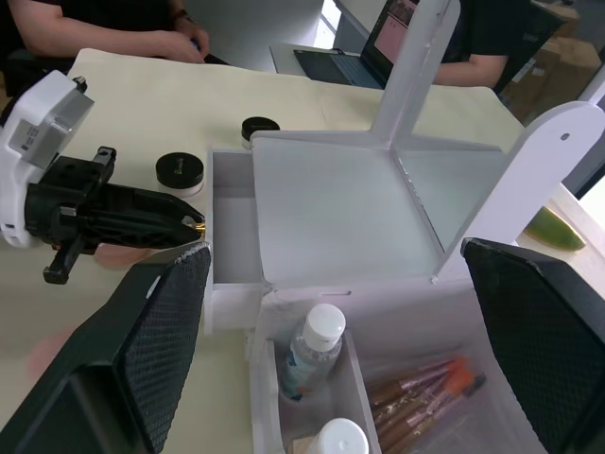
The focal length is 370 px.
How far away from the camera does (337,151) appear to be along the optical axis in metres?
0.333

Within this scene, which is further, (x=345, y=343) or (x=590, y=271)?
(x=590, y=271)

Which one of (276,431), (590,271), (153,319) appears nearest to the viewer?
(153,319)

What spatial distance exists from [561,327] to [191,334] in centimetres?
7.6

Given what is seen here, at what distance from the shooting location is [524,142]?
6.66 inches

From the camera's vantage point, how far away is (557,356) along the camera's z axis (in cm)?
6.7

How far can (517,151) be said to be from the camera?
17.4cm

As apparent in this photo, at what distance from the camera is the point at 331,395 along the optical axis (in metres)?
0.276

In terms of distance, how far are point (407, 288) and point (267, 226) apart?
3.99 inches

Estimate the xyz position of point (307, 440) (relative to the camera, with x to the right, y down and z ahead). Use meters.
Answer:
(0.003, 0.123, 0.206)

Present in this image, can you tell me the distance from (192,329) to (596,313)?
0.267ft

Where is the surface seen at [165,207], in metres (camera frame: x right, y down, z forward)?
(-0.104, -0.011, 0.283)

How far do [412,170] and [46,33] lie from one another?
869mm

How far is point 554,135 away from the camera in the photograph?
16.7 centimetres

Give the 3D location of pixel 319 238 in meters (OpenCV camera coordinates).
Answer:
(0.012, 0.011, 0.251)

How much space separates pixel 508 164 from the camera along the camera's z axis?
0.180m

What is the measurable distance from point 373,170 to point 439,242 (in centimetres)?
9.1

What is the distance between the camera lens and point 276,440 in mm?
216

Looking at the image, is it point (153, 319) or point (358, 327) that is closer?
point (153, 319)

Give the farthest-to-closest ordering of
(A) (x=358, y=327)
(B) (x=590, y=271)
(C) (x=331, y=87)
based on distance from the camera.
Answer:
(C) (x=331, y=87) → (B) (x=590, y=271) → (A) (x=358, y=327)

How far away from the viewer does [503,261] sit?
0.279 feet

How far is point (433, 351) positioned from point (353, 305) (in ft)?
0.377

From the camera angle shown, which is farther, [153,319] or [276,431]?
[276,431]
